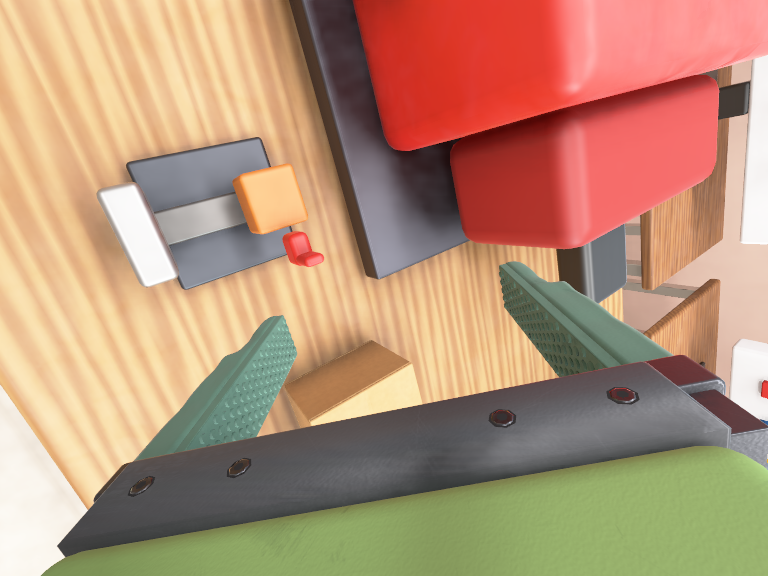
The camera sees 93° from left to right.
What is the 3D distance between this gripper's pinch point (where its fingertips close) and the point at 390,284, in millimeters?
249

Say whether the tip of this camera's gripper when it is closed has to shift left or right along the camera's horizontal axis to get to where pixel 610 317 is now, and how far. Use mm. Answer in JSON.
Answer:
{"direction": "right", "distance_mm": 62}

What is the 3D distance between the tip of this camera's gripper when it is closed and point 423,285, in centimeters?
27.8

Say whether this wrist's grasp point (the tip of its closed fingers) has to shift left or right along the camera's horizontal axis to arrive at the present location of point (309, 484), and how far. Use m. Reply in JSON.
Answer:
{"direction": "left", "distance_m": 0.017}

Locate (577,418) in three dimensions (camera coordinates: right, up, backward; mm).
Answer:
(32, -22, -60)

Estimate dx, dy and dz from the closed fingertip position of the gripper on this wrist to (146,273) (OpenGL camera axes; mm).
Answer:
(-164, 22, -57)

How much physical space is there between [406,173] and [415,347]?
0.216m

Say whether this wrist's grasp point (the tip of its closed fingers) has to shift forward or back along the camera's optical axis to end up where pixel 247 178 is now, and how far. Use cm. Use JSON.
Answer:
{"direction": "forward", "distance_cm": 9.1}

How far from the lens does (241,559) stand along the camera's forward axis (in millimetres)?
51

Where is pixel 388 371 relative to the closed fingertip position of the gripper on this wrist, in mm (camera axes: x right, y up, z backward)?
(0, -70, -171)

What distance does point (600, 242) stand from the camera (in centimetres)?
38.1

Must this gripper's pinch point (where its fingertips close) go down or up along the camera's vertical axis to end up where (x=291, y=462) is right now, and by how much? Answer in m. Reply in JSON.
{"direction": "down", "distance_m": 0.020}

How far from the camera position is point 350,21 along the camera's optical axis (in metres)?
0.331

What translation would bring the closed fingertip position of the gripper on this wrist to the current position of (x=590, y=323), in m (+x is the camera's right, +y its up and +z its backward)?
(0.056, 0.002, 0.080)

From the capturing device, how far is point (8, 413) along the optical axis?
85.0 centimetres

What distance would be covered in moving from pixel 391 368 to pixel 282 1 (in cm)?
35.5

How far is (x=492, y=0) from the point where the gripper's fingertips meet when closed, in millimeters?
191

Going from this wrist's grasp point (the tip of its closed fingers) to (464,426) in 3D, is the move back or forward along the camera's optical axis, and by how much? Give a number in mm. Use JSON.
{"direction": "back", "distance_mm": 120}

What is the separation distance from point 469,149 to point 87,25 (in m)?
0.311

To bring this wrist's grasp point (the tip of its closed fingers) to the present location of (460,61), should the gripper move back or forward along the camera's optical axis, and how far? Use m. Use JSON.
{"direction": "forward", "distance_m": 0.060}
